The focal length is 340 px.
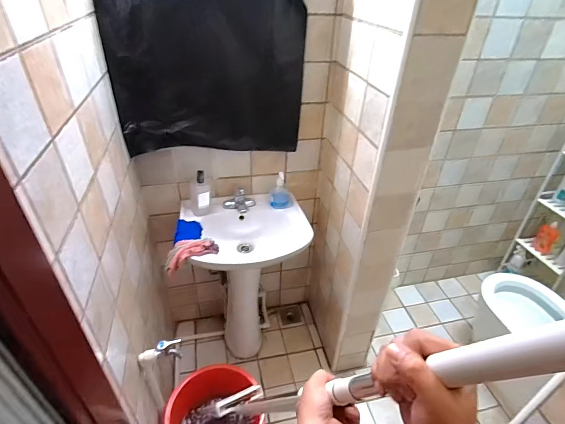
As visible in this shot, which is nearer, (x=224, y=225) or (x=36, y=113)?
(x=36, y=113)

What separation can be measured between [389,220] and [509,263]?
1430mm

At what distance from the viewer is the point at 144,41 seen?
101.3 cm

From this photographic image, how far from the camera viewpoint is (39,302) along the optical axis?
0.315 m

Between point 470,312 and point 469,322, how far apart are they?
0.139m

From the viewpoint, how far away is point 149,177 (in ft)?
4.454

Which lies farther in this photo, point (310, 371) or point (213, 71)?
point (310, 371)

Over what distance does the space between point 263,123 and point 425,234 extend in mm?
1187

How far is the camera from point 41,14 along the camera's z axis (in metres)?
0.628

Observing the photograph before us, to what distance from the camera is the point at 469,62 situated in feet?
4.665

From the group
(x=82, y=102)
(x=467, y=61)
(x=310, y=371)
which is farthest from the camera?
(x=310, y=371)

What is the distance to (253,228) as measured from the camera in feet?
4.821

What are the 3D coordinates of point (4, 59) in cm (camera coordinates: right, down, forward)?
(-40.3, -22.2, 49.0)

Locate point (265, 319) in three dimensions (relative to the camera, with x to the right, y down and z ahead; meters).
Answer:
(-0.095, 0.605, 1.902)

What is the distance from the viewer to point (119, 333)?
0.882 metres

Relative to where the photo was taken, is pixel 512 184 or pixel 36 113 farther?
pixel 512 184

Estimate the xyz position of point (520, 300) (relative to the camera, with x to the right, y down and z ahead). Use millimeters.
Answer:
(1143, 425, 1623)

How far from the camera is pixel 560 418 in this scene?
518mm

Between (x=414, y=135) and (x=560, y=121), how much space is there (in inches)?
49.58

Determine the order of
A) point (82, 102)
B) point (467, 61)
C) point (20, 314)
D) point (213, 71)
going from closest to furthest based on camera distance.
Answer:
point (20, 314)
point (82, 102)
point (213, 71)
point (467, 61)

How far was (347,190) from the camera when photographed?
127.0 cm

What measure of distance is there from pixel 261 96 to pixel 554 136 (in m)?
1.602

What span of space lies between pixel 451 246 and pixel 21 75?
2209 mm
